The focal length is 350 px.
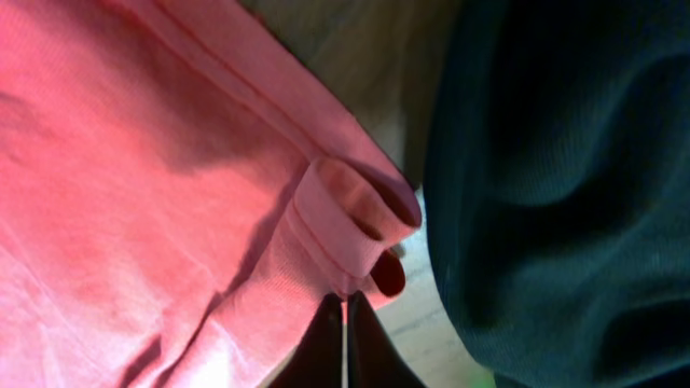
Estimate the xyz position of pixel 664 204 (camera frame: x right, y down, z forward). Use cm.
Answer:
(8.1, 0.3, 8.7)

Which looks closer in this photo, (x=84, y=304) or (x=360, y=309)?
(x=360, y=309)

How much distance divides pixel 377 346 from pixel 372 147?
5.0 centimetres

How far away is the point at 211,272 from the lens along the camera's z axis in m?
0.12

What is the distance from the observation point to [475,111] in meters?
0.08

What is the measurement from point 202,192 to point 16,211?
0.07 metres

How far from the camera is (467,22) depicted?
72 mm

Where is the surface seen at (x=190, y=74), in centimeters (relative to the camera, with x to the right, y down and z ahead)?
(-3.9, -3.1, 9.1)

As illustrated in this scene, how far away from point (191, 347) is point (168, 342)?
0.035 ft

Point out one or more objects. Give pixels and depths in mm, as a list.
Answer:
- bunched hem (334, 233): 99 mm

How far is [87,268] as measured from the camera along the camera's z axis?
0.13m

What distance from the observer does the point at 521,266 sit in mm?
86

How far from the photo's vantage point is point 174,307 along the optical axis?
13.6cm

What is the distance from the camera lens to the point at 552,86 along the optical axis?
67mm

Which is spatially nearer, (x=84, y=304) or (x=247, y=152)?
(x=247, y=152)

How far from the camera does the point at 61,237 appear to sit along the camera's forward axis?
0.415 feet

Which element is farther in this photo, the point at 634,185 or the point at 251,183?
the point at 251,183
